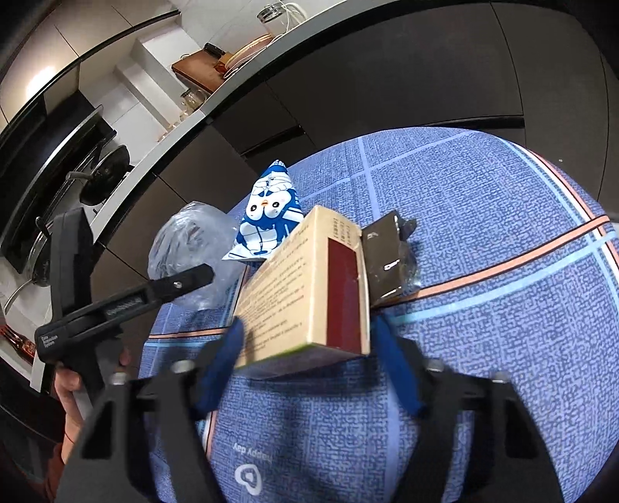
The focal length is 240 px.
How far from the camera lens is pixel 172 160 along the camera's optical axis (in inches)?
28.00

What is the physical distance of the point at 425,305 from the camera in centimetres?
12.7

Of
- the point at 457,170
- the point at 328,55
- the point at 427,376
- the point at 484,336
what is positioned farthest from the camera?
the point at 328,55

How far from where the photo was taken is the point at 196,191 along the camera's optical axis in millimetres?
799

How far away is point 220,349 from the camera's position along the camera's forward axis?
0.279 feet

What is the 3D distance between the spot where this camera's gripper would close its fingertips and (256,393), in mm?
80

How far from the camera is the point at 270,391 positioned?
0.486ft

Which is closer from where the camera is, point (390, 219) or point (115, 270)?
point (390, 219)

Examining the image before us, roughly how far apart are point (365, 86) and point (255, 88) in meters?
0.357

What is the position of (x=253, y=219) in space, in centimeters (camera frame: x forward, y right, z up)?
(18.4, -4.5, 3.0)

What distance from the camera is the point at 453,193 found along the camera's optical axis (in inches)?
6.20

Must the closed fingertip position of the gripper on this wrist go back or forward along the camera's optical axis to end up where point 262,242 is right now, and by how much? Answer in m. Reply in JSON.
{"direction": "forward", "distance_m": 0.060}

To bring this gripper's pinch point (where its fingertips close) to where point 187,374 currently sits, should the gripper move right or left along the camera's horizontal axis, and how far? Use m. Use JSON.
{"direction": "left", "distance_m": 0.045}

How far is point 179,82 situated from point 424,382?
59.94 inches

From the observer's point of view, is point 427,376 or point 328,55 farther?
point 328,55

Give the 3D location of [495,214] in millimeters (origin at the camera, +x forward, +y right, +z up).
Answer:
(126, 127, 29)

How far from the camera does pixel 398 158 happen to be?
0.221m

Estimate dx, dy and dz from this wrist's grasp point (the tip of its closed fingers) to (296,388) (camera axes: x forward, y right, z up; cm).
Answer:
(1.1, -1.0, -5.0)

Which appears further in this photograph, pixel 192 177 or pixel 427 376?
pixel 192 177

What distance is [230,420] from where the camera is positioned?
0.148m

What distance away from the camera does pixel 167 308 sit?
1.064ft

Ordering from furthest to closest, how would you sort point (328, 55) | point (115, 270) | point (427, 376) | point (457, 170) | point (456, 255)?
1. point (115, 270)
2. point (328, 55)
3. point (457, 170)
4. point (456, 255)
5. point (427, 376)

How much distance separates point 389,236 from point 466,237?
0.208ft

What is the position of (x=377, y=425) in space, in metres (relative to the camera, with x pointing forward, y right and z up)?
(0.099, 0.036, -0.089)

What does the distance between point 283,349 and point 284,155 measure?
2.869 ft

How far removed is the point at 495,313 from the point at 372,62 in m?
0.613

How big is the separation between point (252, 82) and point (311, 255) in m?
0.770
